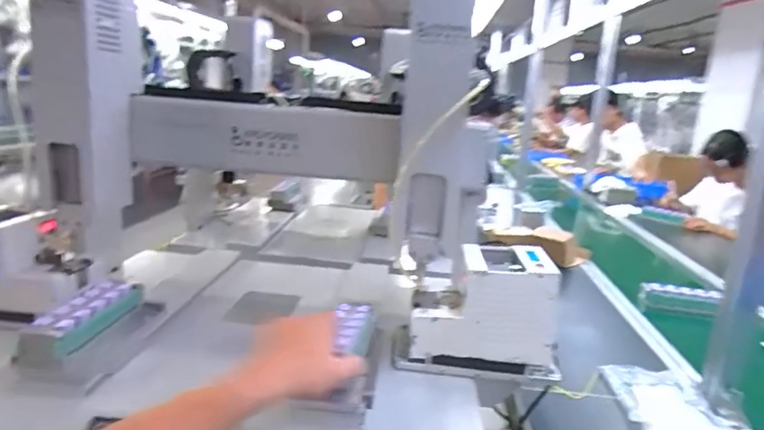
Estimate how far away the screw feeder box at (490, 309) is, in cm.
79.5
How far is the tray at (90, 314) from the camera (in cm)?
73.9
